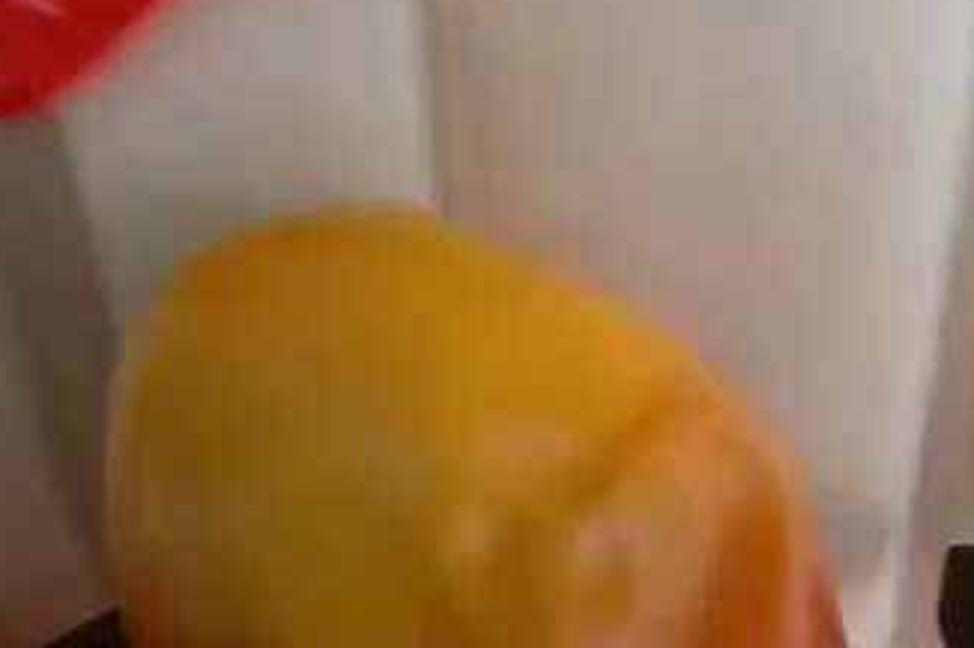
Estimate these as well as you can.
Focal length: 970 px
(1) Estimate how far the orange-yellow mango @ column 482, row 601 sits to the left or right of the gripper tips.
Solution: left by 1.4 centimeters
